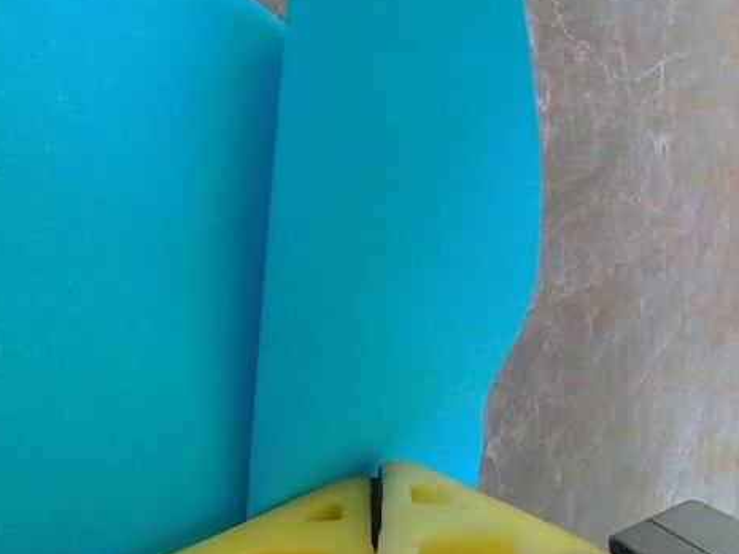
farther from camera: the paper at (85, 284) than point (574, 121)? True or false?
Answer: False.
Please identify which of point (344, 199) and point (576, 192) is nearest the camera.
Answer: Point (344, 199).
What's the distance to point (634, 372) from the camera position? A rough figure will do.
Answer: 24cm.
Estimate depth: point (490, 215). A rough figure will do.
Answer: 8cm.
